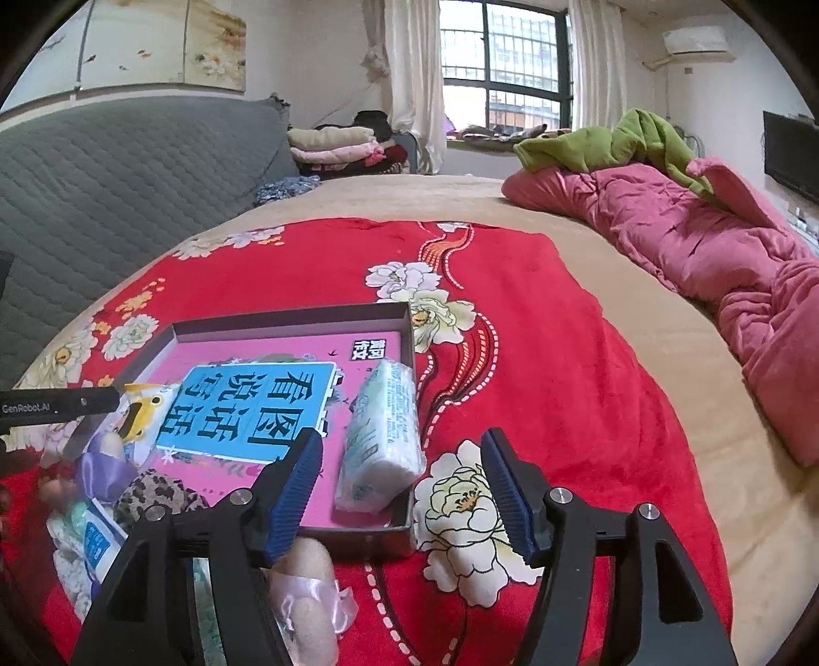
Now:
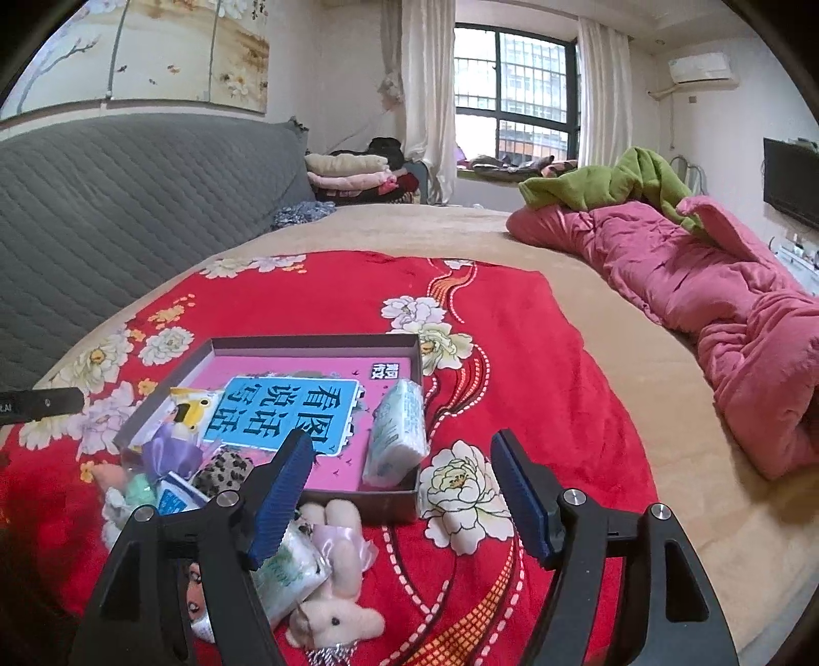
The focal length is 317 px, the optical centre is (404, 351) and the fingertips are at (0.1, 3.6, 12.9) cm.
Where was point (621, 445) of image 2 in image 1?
[661, 434]
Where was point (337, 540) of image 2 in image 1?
[299, 597]
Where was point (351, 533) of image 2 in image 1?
[319, 585]
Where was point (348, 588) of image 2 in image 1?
[319, 658]
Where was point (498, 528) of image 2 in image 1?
[521, 568]
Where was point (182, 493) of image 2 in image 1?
[105, 528]
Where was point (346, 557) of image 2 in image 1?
[311, 621]
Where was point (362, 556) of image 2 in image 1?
[336, 616]
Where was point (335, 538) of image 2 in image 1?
[296, 593]
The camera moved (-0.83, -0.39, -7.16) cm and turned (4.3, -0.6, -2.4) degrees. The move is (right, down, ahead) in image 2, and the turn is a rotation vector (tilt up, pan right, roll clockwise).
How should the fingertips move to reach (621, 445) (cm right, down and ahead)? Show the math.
Same point in image 1: (661, 434)
Lens distortion: too large to triangulate
Depth ≈ 24.8 cm
Right of the camera ≈ 21.5 cm
Down from the camera ≈ 9.3 cm
Offset = (right, down, depth) − fingertips = (21.5, 9.3, 24.8) − (0.1, 3.6, 12.9) = (21.4, 5.7, 11.9) cm
Would closing now pinch that exact spot? no
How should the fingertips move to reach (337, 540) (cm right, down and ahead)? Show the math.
Same point in image 1: (299, 597)
Lens distortion: too large to triangulate
Depth ≈ 16.3 cm
Right of the camera ≈ -4.0 cm
Down from the camera ≈ 11.4 cm
Offset = (right, down, depth) − fingertips = (-4.0, 11.4, 16.3) − (0.1, 3.6, 12.9) = (-4.1, 7.8, 3.4) cm
Would closing now pinch that exact spot? no
